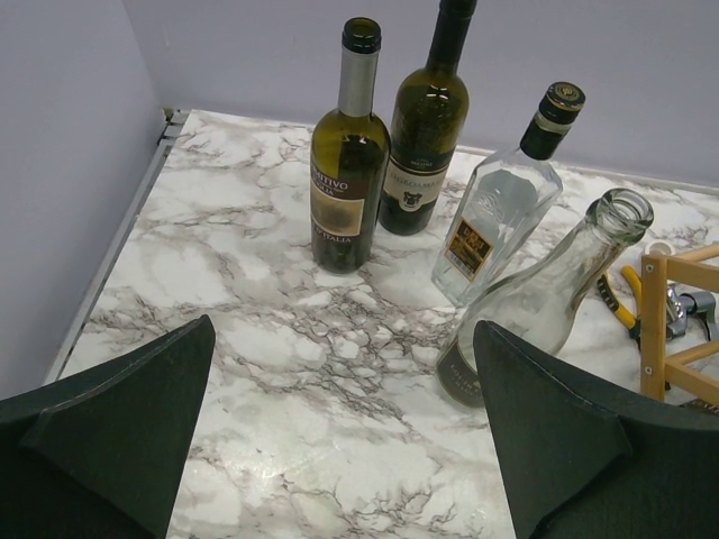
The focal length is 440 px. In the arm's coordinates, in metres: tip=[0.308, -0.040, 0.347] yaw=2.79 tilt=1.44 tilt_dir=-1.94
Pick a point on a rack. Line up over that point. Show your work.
Rack: at (685, 268)
Spot straight below the gripper: (318, 477)
Gap right in the picture ≈ 0.311 m
Gap up in the picture ≈ 0.147 m
Picture right, in the arm's axes = (cos(yaw), sin(yaw)) = (cos(2.79), sin(2.79)) = (-0.939, 0.344)
Picture up, in the arm's axes = (-sin(yaw), cos(yaw)) = (-0.344, -0.939)
Move = gap right × picture right + gap up × picture up = 0.311 × (-0.939, 0.344) + 0.147 × (-0.344, -0.939) = (-0.343, -0.031) m
Target = tip + move = (0.308, -0.040) + (-0.343, -0.031) = (-0.035, -0.071) m
Length of the move = √((-0.343)² + (-0.031)²) = 0.344 m
Already lined up (within 0.02 m)? 0.344 ≥ 0.02, so no
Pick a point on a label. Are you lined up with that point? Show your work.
Label: at (467, 252)
Spot straight below the gripper: (318, 477)
Gap right in the picture ≈ 0.141 m
Gap up in the picture ≈ 0.202 m
Picture right, in the arm's axes = (cos(yaw), sin(yaw)) = (cos(2.79), sin(2.79)) = (-0.939, 0.344)
Picture up, in the arm's axes = (-sin(yaw), cos(yaw)) = (-0.344, -0.939)
Move = gap right × picture right + gap up × picture up = 0.141 × (-0.939, 0.344) + 0.202 × (-0.344, -0.939) = (-0.202, -0.141) m
Target = tip + move = (0.308, -0.040) + (-0.202, -0.141) = (0.106, -0.181) m
Length of the move = √((-0.202)² + (-0.141)²) = 0.246 m
Lined up (within 0.02 m)? 0.246 ≥ 0.02, so no
